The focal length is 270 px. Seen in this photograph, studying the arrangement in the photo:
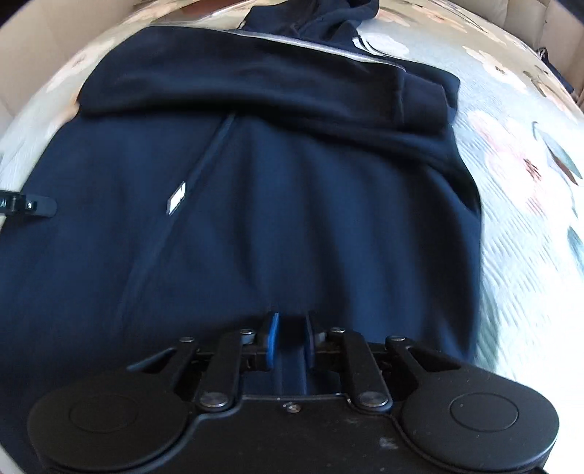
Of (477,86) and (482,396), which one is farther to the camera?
(477,86)

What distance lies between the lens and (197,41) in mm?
267

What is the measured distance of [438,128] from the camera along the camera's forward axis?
21.4cm

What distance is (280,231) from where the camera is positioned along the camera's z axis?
0.189 meters

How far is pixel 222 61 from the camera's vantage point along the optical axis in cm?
25.5

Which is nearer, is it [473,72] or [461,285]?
[461,285]

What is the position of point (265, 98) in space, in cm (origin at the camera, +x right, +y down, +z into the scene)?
(-2.8, -14.7, 22.6)

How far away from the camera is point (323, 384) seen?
15.0cm

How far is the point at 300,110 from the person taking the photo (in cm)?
22.1

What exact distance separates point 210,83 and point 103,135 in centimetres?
12.7

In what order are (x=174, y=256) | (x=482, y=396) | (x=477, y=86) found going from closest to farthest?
(x=482, y=396), (x=174, y=256), (x=477, y=86)

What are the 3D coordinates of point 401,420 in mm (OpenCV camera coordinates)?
(23, 36, 48)

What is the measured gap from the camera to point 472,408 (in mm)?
46

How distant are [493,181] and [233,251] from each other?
0.277 m

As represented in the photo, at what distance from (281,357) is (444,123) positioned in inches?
9.91

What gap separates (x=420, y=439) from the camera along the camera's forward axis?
41 mm

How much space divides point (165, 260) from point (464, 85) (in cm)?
47.6

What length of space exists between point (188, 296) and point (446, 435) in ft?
0.539

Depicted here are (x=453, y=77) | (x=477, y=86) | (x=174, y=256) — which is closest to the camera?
(x=174, y=256)

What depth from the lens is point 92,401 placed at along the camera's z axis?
45 mm

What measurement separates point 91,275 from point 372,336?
0.208 metres

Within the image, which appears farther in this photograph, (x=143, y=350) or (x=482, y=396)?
(x=143, y=350)

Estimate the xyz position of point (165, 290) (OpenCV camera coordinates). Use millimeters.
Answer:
(-89, 25, 169)
